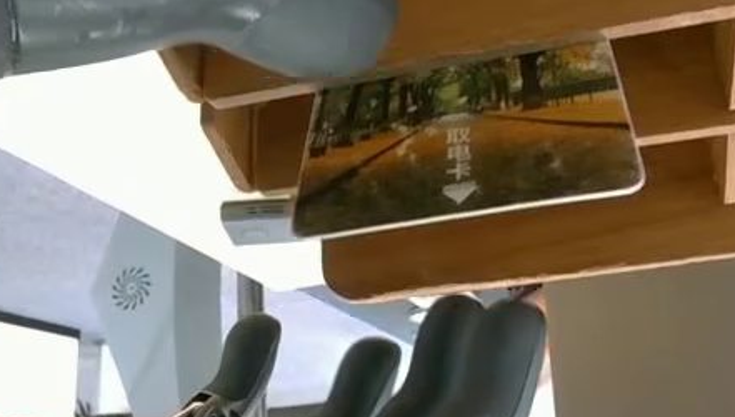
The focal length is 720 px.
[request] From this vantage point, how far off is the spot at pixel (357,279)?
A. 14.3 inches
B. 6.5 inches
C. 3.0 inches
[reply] B. 6.5 inches
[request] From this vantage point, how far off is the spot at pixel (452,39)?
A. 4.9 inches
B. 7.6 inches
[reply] A. 4.9 inches
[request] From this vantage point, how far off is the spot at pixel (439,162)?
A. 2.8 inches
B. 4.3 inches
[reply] B. 4.3 inches
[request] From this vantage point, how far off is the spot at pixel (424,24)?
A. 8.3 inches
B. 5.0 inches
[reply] B. 5.0 inches
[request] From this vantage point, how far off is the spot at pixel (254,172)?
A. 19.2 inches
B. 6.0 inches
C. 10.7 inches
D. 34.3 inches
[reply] B. 6.0 inches
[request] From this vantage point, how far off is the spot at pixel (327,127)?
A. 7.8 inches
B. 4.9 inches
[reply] B. 4.9 inches
